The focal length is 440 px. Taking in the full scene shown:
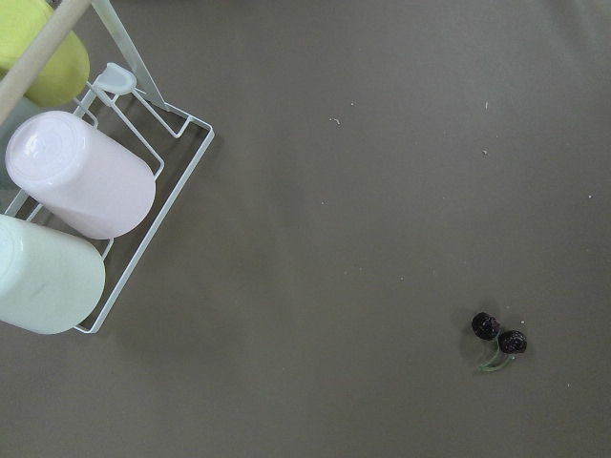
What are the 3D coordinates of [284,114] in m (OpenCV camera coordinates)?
(-0.023, -0.123, 0.469)

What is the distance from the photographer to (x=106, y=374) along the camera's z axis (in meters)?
0.403

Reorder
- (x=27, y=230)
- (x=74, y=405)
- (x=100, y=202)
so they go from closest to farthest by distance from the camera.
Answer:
(x=27, y=230) → (x=100, y=202) → (x=74, y=405)

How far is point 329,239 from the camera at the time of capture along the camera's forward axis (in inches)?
17.33

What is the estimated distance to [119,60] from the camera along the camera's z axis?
1.562 ft

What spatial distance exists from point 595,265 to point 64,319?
48.2 cm

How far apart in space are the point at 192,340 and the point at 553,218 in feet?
1.245

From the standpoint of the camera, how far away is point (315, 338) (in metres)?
0.418

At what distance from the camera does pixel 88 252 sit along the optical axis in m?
0.335

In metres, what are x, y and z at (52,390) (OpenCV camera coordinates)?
(-0.228, 0.143, 0.398)

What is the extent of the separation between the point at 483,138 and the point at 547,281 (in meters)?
0.160

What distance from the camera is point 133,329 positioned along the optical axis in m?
0.413

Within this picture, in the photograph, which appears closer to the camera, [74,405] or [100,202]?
[100,202]

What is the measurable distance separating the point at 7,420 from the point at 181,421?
0.506ft

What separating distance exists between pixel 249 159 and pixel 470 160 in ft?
0.755

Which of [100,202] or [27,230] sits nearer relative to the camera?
[27,230]

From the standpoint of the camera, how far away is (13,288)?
26.6 cm

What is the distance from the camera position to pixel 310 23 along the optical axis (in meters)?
0.496

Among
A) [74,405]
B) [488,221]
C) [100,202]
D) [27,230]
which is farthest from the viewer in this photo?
[488,221]

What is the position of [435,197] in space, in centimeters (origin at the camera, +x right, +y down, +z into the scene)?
(13.3, -3.4, 45.5)

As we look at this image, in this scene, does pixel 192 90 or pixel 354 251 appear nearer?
pixel 354 251

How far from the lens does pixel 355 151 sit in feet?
1.519

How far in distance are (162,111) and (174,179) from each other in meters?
0.078
